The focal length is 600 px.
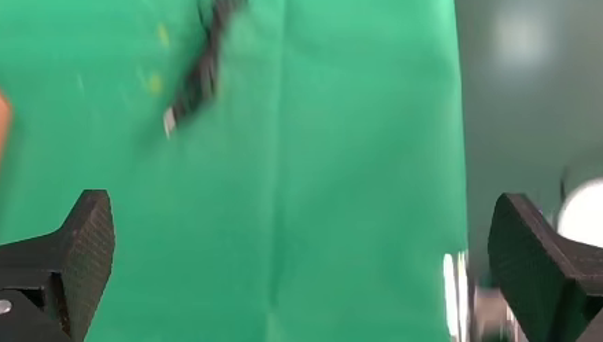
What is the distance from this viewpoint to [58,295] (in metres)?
0.118

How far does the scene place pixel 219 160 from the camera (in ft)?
1.571

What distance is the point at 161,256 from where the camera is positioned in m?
0.442

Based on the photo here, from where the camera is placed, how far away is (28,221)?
1.504 ft
